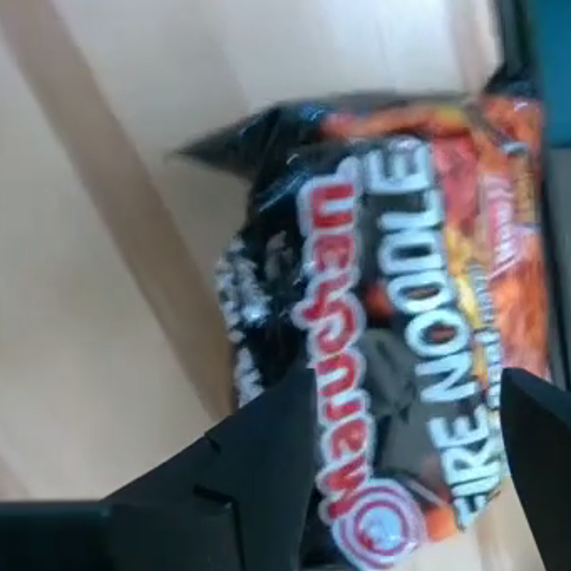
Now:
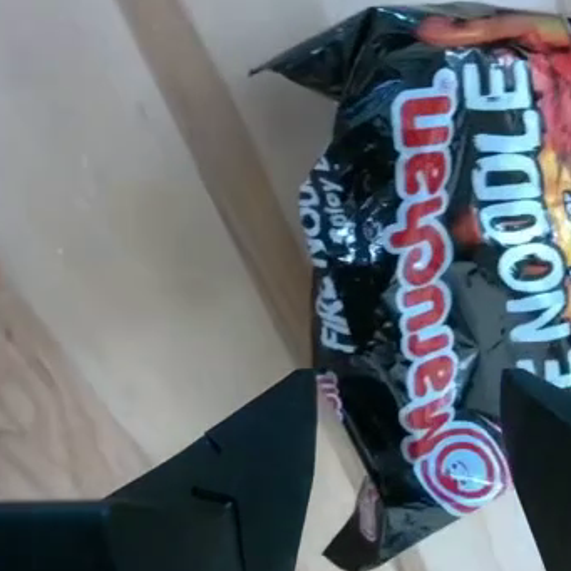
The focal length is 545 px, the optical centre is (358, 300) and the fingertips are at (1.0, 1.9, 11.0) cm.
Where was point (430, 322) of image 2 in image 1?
[343, 388]
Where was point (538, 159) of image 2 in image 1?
[441, 234]
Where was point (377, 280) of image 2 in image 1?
[291, 350]
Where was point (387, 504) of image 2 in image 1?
[305, 568]
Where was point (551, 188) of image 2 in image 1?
[453, 259]
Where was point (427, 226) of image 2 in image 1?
[338, 300]
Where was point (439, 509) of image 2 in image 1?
[356, 569]
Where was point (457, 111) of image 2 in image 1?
[362, 194]
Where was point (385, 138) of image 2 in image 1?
[293, 223]
